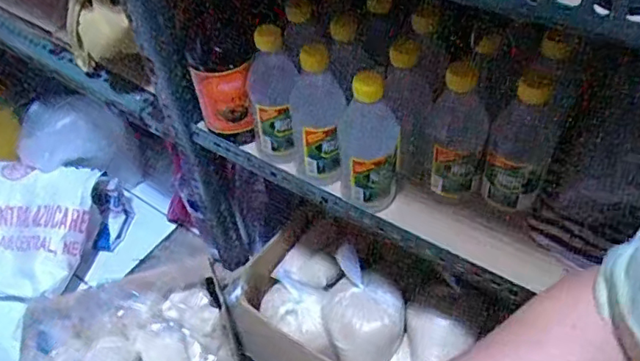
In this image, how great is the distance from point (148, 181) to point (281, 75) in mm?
693

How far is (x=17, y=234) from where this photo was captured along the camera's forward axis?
3.355ft

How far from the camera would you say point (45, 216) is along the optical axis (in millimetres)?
1003

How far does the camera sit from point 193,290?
0.780m

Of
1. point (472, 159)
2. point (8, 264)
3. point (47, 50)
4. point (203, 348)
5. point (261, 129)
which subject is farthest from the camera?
point (8, 264)

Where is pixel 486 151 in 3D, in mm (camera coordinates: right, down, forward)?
(170, -29, 555)

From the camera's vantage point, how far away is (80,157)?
1046 mm

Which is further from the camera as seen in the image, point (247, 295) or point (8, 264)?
point (8, 264)

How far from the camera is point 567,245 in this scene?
57.0 centimetres

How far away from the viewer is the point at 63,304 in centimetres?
76.1

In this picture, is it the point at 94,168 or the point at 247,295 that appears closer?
the point at 247,295

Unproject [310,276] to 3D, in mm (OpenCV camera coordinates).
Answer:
(-15, 151, 849)

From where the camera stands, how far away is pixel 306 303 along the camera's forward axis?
81.9cm

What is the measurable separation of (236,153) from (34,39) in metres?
0.491

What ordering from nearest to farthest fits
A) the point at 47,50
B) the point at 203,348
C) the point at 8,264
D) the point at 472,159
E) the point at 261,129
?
the point at 472,159 → the point at 261,129 → the point at 203,348 → the point at 47,50 → the point at 8,264

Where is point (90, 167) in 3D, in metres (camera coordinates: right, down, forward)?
(-0.447, -0.026, 1.055)

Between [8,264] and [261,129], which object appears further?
[8,264]

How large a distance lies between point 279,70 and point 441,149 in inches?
7.55

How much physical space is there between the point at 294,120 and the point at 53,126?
66.4 centimetres

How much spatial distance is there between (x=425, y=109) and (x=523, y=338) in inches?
10.69

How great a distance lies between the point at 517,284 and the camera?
0.532m

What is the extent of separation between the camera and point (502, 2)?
33.7 centimetres

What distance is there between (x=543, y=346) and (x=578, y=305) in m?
0.036
